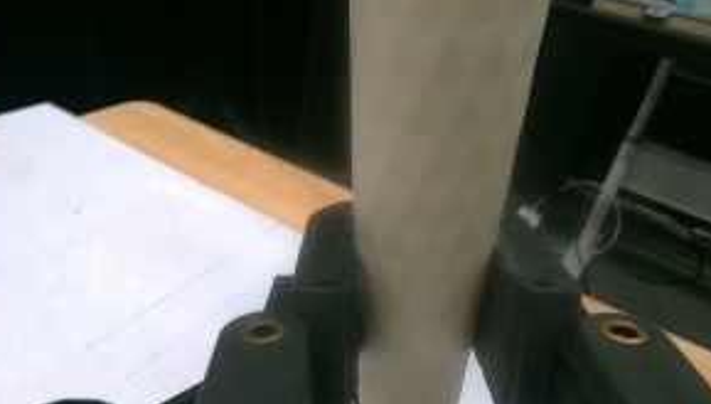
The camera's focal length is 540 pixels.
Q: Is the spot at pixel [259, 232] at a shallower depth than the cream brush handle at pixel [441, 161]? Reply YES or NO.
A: NO.
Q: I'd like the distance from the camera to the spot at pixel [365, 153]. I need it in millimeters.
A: I'd estimate 76 mm.
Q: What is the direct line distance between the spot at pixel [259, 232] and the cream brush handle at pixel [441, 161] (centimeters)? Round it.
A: It comes to 31 cm.
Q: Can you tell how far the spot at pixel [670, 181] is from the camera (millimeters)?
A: About 1391 mm.
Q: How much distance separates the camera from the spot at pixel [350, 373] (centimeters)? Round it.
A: Roughly 8 cm.
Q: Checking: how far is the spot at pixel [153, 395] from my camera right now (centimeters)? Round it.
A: Maybe 25 cm.
